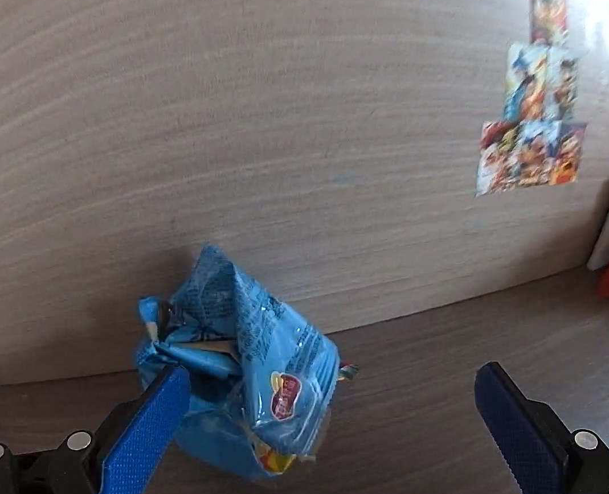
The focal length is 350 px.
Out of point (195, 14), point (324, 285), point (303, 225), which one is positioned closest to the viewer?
point (195, 14)

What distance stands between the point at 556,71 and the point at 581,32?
33 mm

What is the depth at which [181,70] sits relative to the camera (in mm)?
105

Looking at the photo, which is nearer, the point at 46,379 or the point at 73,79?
the point at 73,79

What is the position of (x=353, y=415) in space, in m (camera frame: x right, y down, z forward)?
(0.023, 0.083, 0.157)

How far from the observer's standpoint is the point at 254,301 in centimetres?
12.4

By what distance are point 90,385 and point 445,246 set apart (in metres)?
0.227

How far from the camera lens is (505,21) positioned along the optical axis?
10.9 centimetres

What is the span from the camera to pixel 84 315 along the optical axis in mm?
155

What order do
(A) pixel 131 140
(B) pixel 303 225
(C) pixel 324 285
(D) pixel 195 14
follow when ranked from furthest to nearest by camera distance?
1. (C) pixel 324 285
2. (B) pixel 303 225
3. (A) pixel 131 140
4. (D) pixel 195 14

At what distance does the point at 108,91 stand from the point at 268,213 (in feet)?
0.268

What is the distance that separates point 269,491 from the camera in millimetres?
129

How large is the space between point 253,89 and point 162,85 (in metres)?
0.033

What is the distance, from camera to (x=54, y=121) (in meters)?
0.101

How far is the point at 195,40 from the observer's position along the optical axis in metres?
0.100

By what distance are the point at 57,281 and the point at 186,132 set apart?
0.099 metres

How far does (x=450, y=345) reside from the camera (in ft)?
0.601

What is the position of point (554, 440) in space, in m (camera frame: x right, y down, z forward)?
(0.058, 0.045, 0.057)

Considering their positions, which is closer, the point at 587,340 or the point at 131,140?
the point at 131,140

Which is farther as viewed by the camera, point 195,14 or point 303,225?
point 303,225

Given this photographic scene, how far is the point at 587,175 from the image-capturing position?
0.546 feet

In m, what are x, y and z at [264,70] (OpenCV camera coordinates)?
(-0.015, -0.062, 0.111)

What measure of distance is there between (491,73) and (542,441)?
5.52 inches
